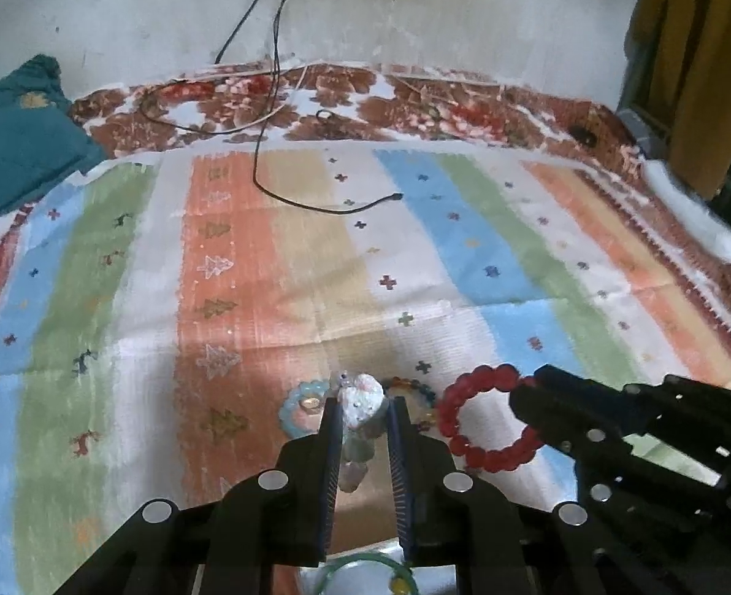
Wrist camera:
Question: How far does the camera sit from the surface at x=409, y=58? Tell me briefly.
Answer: Relative to the camera, the surface at x=409, y=58 sits at a depth of 864 millimetres.

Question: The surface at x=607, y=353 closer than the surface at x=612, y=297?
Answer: yes

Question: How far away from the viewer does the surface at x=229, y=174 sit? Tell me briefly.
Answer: Measured from the camera, the surface at x=229, y=174 is 532 millimetres away.

